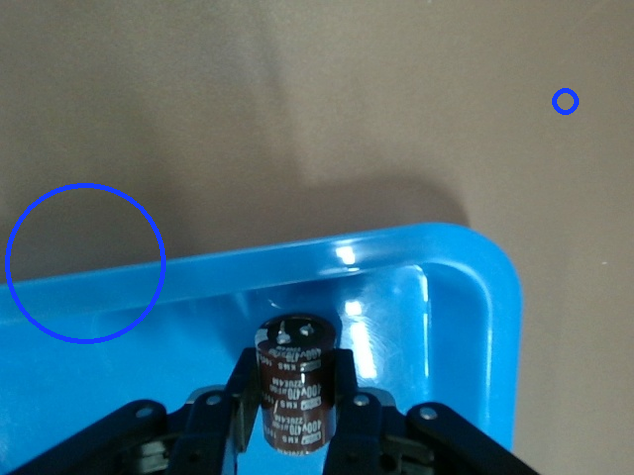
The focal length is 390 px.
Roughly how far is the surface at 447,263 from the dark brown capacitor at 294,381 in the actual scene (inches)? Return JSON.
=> {"value_in": 2.6}
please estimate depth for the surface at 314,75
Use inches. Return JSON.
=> {"value_in": 5.2}
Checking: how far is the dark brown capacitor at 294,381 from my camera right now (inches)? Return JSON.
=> {"value_in": 5.3}
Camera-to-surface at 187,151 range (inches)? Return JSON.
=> {"value_in": 5.4}
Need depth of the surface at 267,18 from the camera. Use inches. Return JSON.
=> {"value_in": 5.0}
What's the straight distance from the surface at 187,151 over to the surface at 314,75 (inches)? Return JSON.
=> {"value_in": 2.0}
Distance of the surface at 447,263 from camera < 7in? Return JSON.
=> {"value": true}
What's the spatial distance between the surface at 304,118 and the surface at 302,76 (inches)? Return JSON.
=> {"value_in": 0.6}
